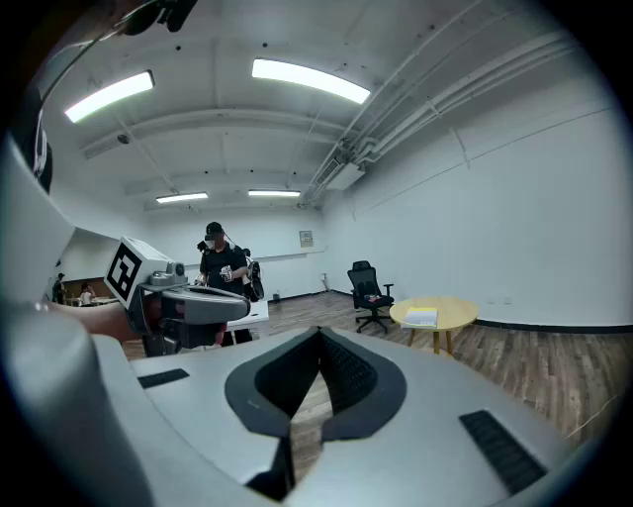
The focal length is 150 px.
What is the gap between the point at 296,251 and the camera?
4.93 meters

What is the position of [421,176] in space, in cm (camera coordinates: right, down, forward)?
(166.1, -127.8, 193.7)

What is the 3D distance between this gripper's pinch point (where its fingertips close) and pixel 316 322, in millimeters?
2865

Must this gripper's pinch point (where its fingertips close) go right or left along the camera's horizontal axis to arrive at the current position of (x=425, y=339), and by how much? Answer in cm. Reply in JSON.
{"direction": "right", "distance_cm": 134.5}

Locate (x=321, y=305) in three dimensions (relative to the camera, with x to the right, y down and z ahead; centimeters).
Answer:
(10.4, 125.0, 371.5)

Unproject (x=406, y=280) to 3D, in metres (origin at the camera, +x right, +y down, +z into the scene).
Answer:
(1.603, 0.437, 2.471)

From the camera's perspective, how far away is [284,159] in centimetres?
298.7

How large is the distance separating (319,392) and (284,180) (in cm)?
411.5

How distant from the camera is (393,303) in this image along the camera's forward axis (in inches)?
109.59

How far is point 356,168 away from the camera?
2.68m

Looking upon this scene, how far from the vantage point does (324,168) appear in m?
2.86

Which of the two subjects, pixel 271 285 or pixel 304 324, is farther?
pixel 271 285

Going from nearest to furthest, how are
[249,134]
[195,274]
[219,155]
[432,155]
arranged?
[432,155] → [249,134] → [219,155] → [195,274]

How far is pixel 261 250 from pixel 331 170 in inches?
122.60

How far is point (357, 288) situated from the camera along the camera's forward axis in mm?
2497

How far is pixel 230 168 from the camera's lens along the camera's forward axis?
112.80 inches

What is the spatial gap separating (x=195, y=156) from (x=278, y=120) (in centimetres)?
186.2

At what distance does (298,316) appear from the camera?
313.0 cm

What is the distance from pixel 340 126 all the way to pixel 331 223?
2.90m

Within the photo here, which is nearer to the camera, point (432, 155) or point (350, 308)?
point (432, 155)

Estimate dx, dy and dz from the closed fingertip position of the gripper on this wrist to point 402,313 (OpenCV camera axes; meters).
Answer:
(0.572, 0.328, 0.785)

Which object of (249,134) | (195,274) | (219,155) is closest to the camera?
(249,134)

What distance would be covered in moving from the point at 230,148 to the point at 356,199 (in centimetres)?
300.6

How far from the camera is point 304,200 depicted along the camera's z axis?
468.1 cm

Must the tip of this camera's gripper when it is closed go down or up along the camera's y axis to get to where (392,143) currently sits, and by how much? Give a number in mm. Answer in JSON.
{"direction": "up", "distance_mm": 1777}

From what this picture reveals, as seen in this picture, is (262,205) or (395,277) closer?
(395,277)

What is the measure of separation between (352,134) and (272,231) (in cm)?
352.0
